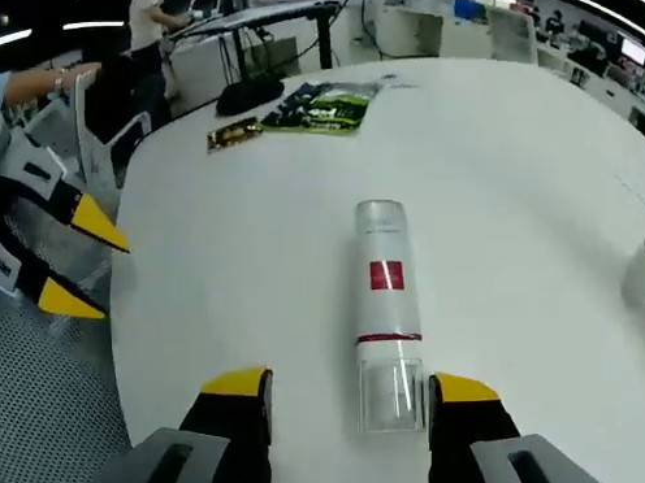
<question>Quick sanity check: the spot at column 256, row 208 more than 0.3 meters out from the camera?</question>
<answer>no</answer>
<question>Need the farther of the spot at column 294, row 416 and the spot at column 220, row 53 from the camera.</question>
<answer>The spot at column 220, row 53 is further.</answer>
<question>Please determine how far apart the spot at column 419, row 349 and the spot at column 294, row 416 are. [meters]</question>
<answer>Straight line: 0.066 meters.</answer>
<question>Between the spot at column 419, row 349 and the spot at column 277, row 279, which is at greater depth?</question>
<answer>That's the spot at column 277, row 279.</answer>
<question>depth from camera for the spot at column 523, row 243
[meters]</question>
<answer>Looks like 0.156 meters.</answer>
<question>Guess how far the spot at column 366, row 90 is from the lens. [meters]</question>
<answer>Roughly 0.325 meters.</answer>
<question>How far is the spot at column 256, row 208 from the spot at column 523, row 243? [meters]</question>
<answer>Roughly 0.195 meters.</answer>
